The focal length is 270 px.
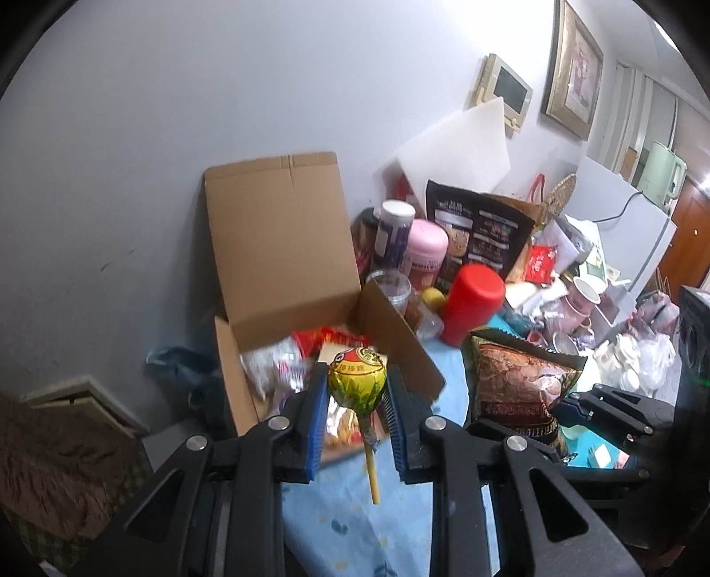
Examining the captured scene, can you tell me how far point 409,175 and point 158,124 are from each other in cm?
46.6

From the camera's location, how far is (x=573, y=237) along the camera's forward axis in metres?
0.569

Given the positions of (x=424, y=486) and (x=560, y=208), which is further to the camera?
(x=560, y=208)

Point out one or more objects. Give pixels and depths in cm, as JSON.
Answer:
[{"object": "yellow-wrapped lollipop", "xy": [357, 380], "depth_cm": 10.1}, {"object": "flowered blue cloth", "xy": [328, 515], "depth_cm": 28.3}, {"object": "pink jar", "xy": [425, 253], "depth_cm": 52.1}, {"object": "dark printed bag", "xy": [479, 231], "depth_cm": 51.4}, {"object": "packet", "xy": [517, 381], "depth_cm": 12.0}, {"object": "red canister", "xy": [470, 302], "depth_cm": 44.4}]

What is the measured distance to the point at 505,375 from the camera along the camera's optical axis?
0.126m

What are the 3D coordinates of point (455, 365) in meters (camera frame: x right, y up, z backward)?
(0.194, -0.126, -0.490)

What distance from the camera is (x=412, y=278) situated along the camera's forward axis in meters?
0.565

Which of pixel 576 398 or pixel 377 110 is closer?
pixel 576 398

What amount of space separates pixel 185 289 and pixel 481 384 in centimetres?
52.4

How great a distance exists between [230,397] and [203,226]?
0.973 ft

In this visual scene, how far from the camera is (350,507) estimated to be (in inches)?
11.61

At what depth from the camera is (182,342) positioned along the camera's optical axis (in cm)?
53.6

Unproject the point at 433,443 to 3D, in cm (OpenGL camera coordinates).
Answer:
(2.3, -4.2, -7.0)

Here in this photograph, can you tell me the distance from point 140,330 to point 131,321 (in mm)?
33

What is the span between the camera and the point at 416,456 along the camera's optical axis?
0.219 feet

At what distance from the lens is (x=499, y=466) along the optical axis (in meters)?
0.060

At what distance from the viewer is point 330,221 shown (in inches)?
17.20

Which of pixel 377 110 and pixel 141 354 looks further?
pixel 141 354
